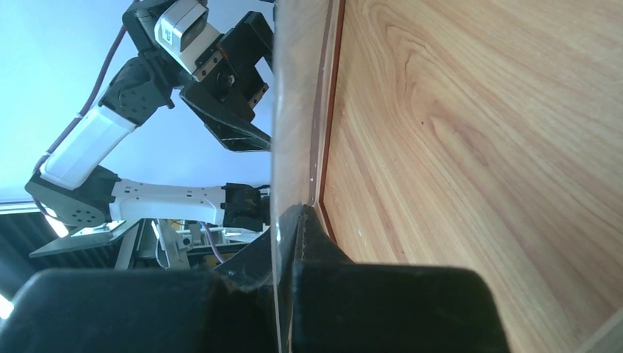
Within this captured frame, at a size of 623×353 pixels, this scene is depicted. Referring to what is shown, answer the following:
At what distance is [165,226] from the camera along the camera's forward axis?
3.169ft

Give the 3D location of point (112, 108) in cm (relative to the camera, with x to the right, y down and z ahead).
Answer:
(-26.9, -9.1, 42.9)

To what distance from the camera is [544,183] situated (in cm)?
10.4

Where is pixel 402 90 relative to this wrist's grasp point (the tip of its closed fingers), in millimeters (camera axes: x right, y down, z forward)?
(65, -71, 48)

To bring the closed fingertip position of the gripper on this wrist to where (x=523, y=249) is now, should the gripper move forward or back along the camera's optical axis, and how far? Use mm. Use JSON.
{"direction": "back", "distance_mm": 36}

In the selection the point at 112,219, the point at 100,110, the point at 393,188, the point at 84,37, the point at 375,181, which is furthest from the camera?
the point at 84,37

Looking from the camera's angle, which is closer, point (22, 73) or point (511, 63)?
point (511, 63)

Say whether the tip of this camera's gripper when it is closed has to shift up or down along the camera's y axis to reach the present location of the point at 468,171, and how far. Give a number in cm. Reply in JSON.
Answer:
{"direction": "up", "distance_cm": 1.9}

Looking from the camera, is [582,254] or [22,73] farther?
[22,73]

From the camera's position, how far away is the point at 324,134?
0.388 metres

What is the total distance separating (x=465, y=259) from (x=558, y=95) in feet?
0.263

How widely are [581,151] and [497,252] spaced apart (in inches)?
2.02

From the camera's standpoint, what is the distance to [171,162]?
2.986 feet

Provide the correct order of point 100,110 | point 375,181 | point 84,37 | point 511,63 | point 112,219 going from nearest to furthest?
point 511,63 → point 375,181 → point 100,110 → point 112,219 → point 84,37

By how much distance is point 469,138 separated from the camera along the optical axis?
0.455ft

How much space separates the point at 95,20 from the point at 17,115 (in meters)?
0.321

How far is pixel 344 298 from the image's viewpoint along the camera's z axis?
3.2 cm

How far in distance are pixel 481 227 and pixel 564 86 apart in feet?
0.207

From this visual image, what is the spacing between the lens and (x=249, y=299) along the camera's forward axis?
0.046 meters

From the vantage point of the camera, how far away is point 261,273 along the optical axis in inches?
2.79

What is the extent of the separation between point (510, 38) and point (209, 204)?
56.5 centimetres

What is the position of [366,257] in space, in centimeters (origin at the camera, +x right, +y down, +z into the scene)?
(5.1, 7.2, 27.4)

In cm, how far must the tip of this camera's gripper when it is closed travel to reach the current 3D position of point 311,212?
2.1

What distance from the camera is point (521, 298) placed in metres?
0.115

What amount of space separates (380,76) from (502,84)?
0.116 meters

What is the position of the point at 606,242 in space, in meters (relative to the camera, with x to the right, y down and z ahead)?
(0.083, 0.019, 0.087)

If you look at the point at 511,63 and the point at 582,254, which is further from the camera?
the point at 511,63
